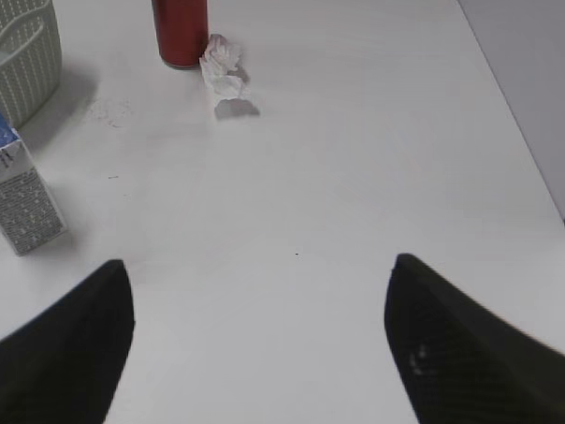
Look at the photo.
left shift needed to align gripper with the milk at (8, 183)? Return a boolean.
true
What is the current distance between the fingertips and the basket at (12, 49)?
roughly 14.2 in
